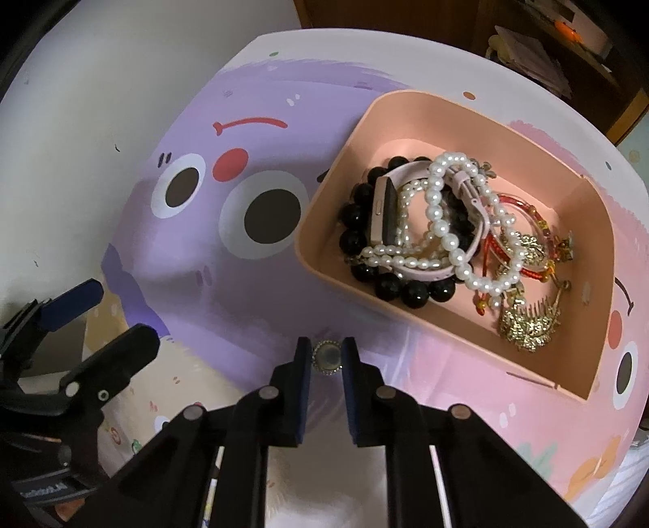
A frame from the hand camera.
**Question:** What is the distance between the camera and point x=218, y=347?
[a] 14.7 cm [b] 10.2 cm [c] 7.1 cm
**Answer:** [a] 14.7 cm

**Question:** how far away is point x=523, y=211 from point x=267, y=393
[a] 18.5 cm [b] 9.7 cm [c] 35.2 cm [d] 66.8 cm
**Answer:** [a] 18.5 cm

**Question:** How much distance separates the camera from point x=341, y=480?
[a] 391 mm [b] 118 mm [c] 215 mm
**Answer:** [b] 118 mm

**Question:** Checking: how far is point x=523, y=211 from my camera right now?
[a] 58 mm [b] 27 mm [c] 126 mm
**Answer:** [c] 126 mm

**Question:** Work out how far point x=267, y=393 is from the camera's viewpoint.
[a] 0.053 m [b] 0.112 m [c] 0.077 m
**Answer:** [c] 0.077 m

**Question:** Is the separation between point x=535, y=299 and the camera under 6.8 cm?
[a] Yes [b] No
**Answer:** [b] No

